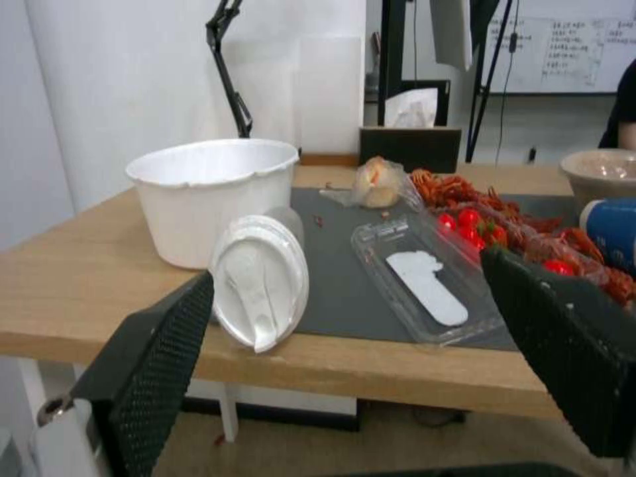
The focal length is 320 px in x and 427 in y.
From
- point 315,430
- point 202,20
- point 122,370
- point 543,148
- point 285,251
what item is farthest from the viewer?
point 543,148

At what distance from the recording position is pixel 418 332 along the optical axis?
290 mm

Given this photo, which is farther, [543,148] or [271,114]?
[543,148]

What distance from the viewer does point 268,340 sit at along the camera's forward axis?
0.267m

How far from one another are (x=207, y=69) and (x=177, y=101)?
0.118 metres

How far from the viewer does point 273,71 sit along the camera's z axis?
0.851 m

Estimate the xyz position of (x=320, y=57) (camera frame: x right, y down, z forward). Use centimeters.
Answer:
(0.7, -34.0, 78.3)

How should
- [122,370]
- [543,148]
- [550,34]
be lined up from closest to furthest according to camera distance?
1. [122,370]
2. [550,34]
3. [543,148]

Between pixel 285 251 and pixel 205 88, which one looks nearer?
pixel 285 251

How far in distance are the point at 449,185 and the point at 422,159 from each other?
0.197 metres

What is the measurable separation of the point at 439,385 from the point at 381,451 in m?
0.969

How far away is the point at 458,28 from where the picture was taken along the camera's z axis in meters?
1.237

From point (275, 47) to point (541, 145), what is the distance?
2.729 metres

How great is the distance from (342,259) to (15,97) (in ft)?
3.303

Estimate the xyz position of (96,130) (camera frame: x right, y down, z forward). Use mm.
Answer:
(-679, -260, 977)

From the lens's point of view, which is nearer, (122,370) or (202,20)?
(122,370)

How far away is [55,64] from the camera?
3.063ft

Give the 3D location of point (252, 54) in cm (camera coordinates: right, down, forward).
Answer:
(-17.1, -37.3, 84.7)

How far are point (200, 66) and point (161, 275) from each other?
624 millimetres

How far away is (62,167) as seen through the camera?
1009 millimetres

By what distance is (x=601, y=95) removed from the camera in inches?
92.29

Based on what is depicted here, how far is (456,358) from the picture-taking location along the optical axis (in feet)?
0.899

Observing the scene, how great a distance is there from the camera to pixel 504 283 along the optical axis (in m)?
0.103
